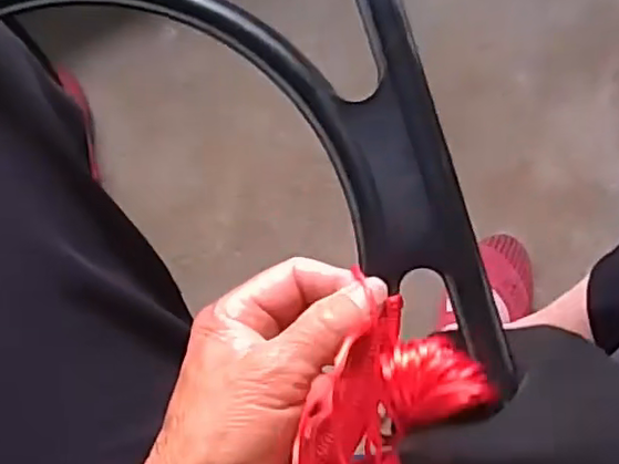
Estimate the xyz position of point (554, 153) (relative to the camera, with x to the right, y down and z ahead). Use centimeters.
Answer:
(26.6, -8.1, 81.9)

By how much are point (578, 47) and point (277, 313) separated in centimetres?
68.2

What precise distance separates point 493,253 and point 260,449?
547mm

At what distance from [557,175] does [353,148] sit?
57.5 centimetres

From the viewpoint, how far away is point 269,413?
25.2cm

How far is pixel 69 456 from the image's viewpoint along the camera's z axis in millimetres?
316

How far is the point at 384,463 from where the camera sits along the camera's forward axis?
296 millimetres

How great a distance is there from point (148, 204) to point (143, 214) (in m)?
0.014

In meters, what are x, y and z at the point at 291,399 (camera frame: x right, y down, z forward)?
(-0.007, 0.063, 0.255)

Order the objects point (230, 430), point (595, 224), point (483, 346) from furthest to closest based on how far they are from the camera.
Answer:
point (595, 224), point (483, 346), point (230, 430)

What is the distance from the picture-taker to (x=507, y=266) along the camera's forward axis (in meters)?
0.754

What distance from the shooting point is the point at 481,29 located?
85.9 cm

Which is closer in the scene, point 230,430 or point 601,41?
point 230,430

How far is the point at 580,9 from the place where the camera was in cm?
86.6

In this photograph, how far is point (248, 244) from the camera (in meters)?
0.808

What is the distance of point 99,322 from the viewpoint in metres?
0.330

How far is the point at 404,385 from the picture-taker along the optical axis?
27.6cm

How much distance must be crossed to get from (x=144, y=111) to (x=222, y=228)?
16.9 cm

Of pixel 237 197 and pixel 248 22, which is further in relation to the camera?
pixel 237 197

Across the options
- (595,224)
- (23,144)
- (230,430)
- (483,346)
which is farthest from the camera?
(595,224)

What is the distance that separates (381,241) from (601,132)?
0.615 m

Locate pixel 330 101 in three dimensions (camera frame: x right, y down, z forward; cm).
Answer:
(0.7, -5.2, 29.4)

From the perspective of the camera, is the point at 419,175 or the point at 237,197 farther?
the point at 237,197
